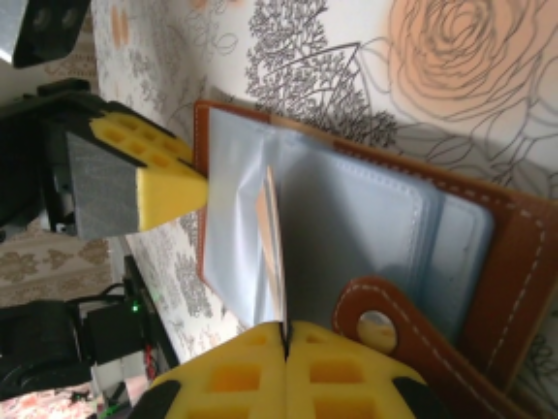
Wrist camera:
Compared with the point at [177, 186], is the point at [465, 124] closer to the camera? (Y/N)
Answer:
Y
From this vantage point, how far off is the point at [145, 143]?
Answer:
About 169 millimetres
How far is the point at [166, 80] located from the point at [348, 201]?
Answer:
About 190 millimetres
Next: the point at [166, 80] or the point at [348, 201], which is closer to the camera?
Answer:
The point at [348, 201]
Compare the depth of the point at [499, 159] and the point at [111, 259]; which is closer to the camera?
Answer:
The point at [499, 159]
